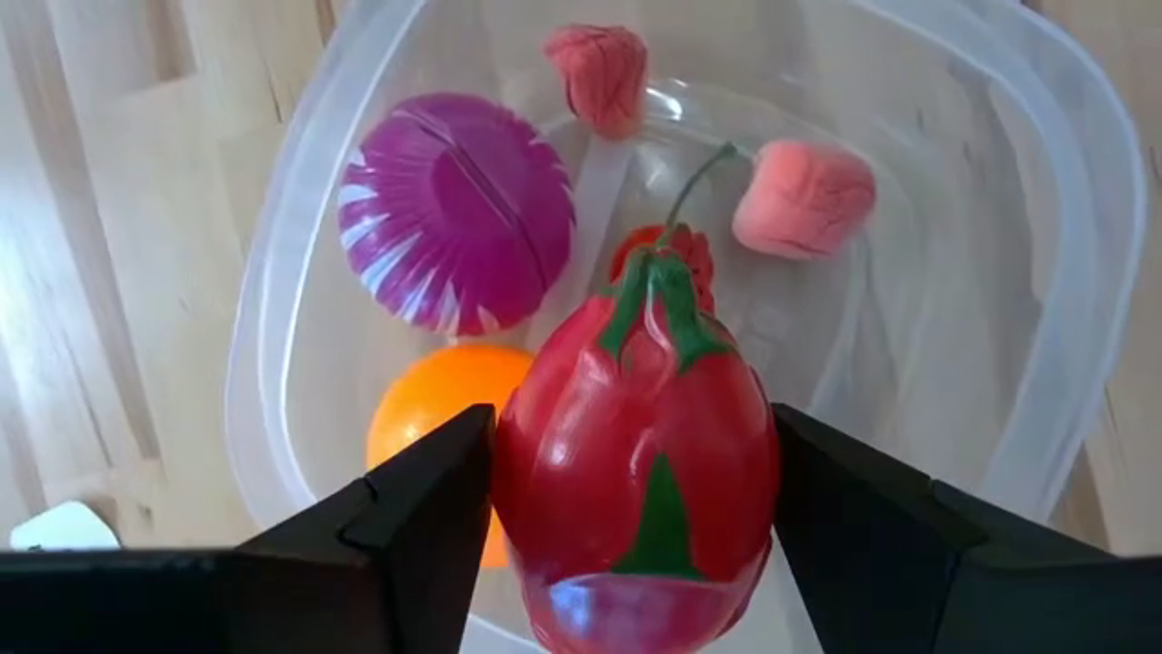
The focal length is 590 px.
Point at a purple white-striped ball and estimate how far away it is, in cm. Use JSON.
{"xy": [458, 217], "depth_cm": 12.0}
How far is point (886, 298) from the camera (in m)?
0.153
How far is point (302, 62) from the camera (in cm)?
16.7
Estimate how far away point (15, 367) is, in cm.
17.9
